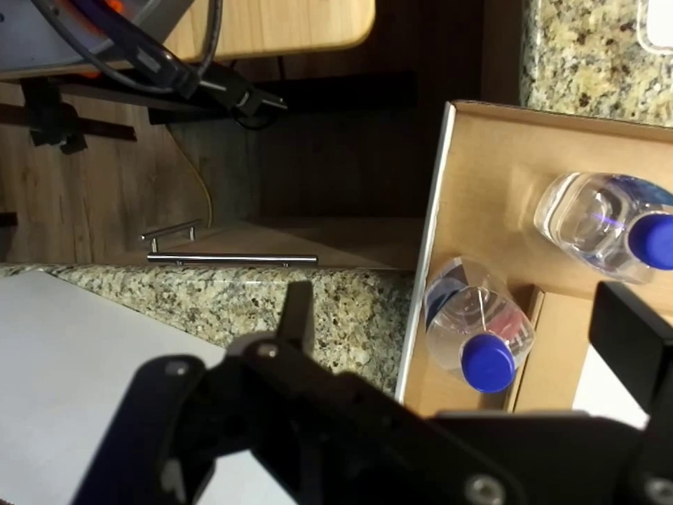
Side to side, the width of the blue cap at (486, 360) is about 3 centimetres.
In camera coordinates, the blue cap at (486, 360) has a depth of 30 centimetres.
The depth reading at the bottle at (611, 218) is 32 centimetres.
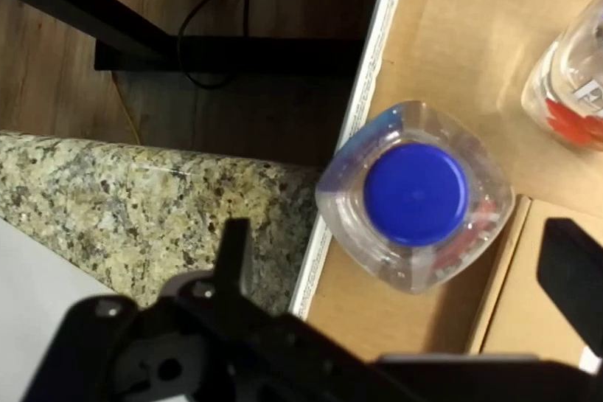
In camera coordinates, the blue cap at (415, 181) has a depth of 15 centimetres.
